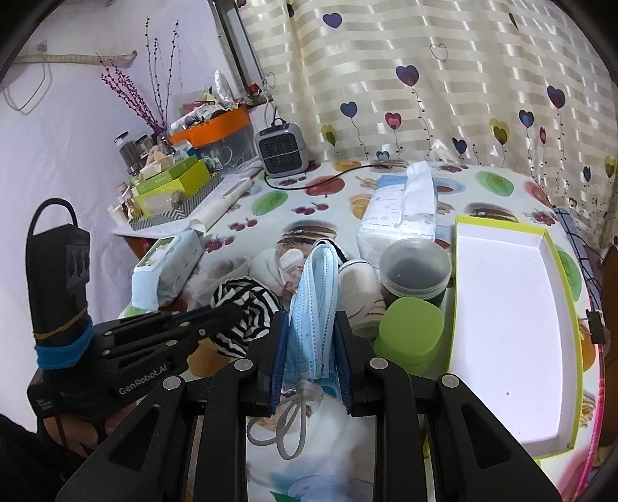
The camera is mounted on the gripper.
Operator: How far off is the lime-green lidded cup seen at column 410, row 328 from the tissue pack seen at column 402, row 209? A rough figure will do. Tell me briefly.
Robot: ~0.14 m
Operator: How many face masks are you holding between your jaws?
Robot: Just one.
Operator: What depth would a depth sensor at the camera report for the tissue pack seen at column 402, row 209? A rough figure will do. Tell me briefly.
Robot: 0.24 m.
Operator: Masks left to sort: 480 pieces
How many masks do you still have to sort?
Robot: 480 pieces.
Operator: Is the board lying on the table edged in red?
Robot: No, the white board on the table has a yellow-green edge.
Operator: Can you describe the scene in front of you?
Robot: You're facing a cluttered table covered with a cloth printed with fruit and burgers, and your black gripper is holding a blue face mask. Tissue packs, round containers and a white board sit on the table, with a small heater-like device near the back. Behind it hangs a pale curtain with heart-shaped balloons, and another black arm labelled GenRobot.AI is on the left.
